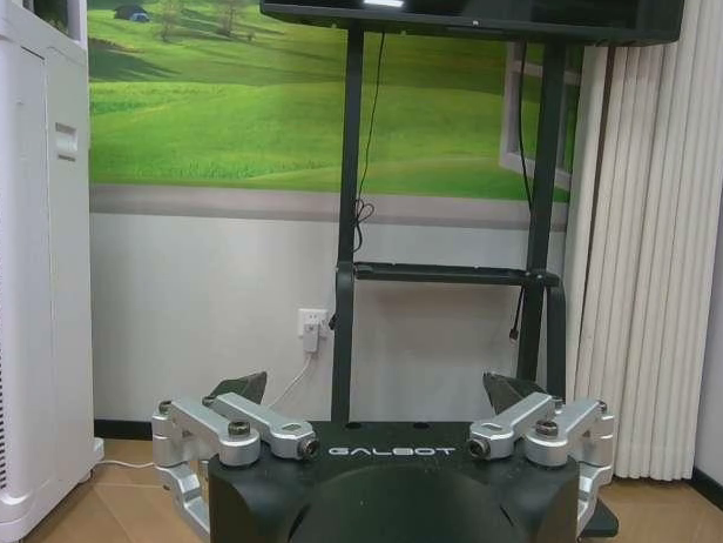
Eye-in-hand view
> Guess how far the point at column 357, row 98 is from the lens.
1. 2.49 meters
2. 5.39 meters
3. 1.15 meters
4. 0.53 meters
3. 1.15 meters
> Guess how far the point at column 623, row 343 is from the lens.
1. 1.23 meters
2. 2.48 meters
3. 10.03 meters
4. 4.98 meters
1. 1.23 meters
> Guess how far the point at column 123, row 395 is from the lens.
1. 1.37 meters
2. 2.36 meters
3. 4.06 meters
1. 1.37 meters
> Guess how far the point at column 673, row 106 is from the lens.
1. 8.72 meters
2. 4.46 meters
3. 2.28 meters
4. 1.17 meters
4. 1.17 meters
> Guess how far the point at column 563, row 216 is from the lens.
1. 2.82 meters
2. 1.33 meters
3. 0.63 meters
2. 1.33 meters
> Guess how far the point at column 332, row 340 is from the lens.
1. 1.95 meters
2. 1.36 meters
2. 1.36 meters
